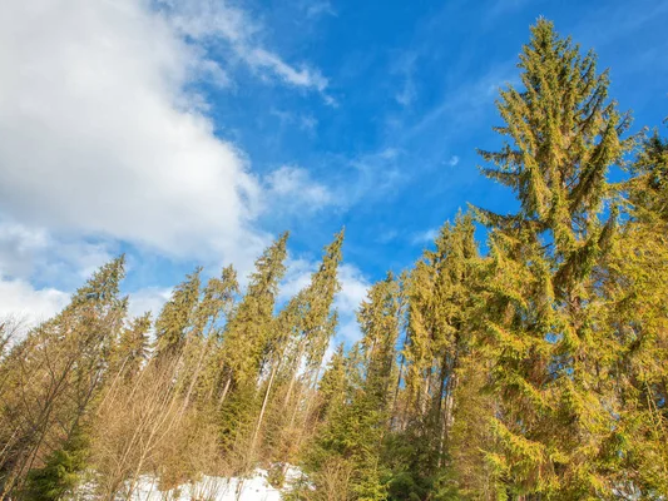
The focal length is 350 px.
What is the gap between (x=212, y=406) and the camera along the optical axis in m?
26.2

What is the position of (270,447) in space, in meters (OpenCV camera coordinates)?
(-4.08, 12.71, 22.77)

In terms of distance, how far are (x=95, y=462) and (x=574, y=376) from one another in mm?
20762

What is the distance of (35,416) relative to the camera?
42.8ft

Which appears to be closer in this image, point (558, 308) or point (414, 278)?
point (558, 308)

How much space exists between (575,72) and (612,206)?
17.2ft

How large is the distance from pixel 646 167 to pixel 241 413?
1003 inches

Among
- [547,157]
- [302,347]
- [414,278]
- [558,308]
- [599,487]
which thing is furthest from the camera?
[302,347]

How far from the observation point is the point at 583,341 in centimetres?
670

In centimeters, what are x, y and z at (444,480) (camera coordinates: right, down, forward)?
(382, 795, 1206)

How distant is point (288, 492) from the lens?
1611cm

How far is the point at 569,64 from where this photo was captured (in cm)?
993

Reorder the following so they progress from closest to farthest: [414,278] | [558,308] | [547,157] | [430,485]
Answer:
[558,308] → [547,157] → [430,485] → [414,278]

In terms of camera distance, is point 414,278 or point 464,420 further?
point 414,278

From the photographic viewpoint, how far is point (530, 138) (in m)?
9.02

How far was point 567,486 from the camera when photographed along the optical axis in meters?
6.17

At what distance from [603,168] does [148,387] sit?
594 inches

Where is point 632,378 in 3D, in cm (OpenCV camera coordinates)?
(639, 275, 736)

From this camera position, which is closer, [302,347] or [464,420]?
[464,420]

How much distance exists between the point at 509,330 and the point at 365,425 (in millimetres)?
10104

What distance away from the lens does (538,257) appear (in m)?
7.47

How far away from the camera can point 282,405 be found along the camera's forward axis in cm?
2483

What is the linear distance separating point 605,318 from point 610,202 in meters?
3.08
